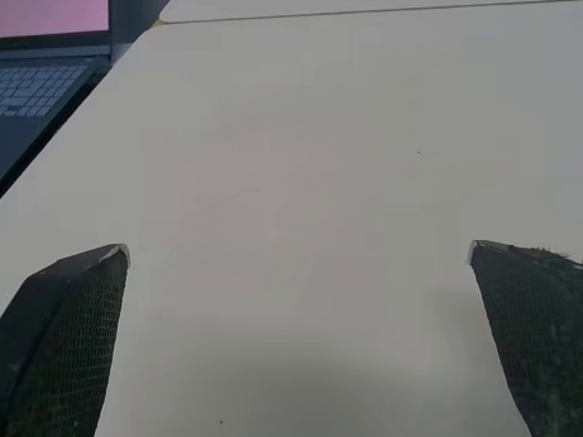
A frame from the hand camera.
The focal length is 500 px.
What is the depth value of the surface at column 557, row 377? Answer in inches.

3.0

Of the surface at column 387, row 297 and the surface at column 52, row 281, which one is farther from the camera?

surface at column 387, row 297

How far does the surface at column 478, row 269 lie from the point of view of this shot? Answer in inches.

4.0

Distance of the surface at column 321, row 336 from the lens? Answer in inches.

4.9

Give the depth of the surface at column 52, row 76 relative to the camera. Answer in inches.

24.4

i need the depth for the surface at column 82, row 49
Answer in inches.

24.3

